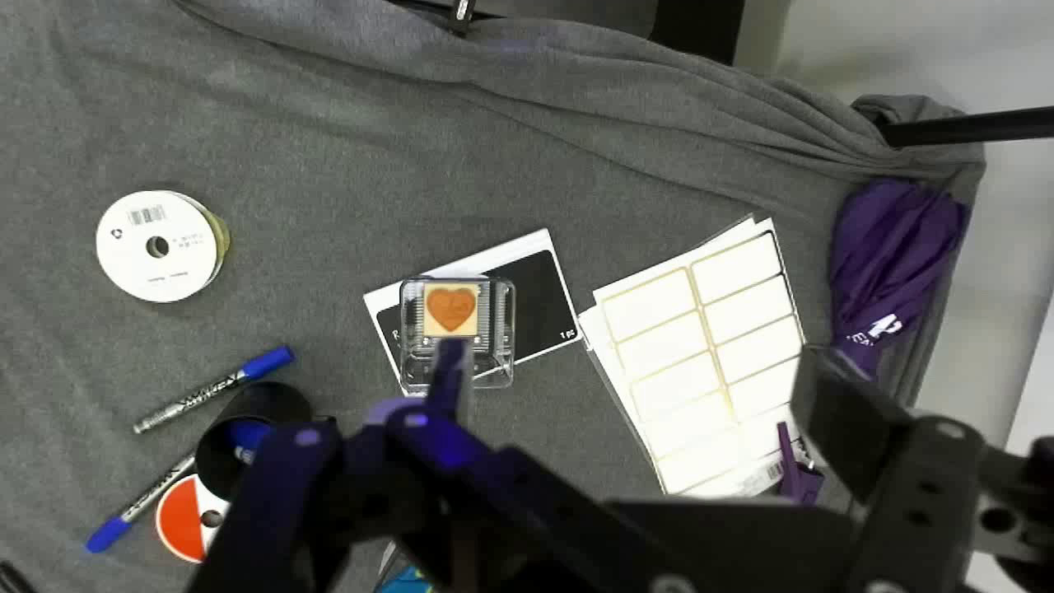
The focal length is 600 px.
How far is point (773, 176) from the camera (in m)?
0.643
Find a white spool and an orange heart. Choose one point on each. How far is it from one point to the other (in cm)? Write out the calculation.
White spool: at (162, 240), depth: about 53.7 cm
Orange heart: at (451, 303), depth: about 56.4 cm
Difference in the image plane: about 25.9 cm
Depth difference = 56.4 - 53.7 = 2.7 cm
Distance = sqrt(difference in the image plane^2 + depth difference^2) = sqrt(25.9^2 + 2.7^2) = 26.0 cm
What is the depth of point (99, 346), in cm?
56.6
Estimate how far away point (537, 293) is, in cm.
62.5
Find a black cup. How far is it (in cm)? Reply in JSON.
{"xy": [268, 402], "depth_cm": 53.8}
